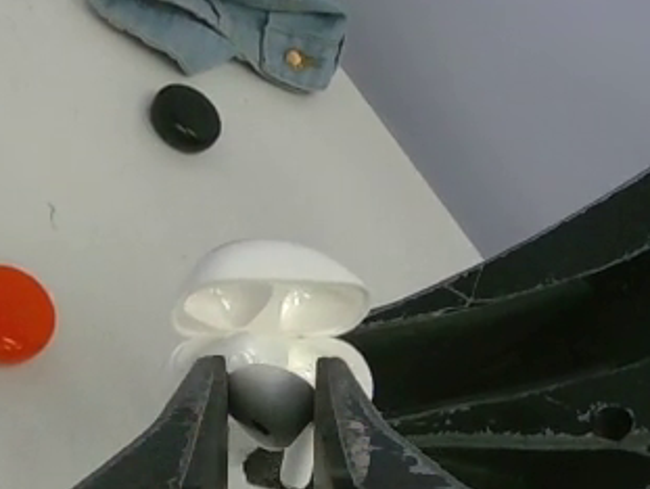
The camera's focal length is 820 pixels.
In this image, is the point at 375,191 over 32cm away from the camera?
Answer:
Yes
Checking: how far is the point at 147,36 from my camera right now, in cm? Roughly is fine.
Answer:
About 55cm
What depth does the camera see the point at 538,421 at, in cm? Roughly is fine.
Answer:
About 18cm
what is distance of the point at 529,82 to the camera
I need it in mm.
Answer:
About 720mm
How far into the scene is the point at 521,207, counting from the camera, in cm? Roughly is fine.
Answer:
About 76cm
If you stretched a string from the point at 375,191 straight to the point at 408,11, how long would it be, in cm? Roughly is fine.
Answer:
About 20cm
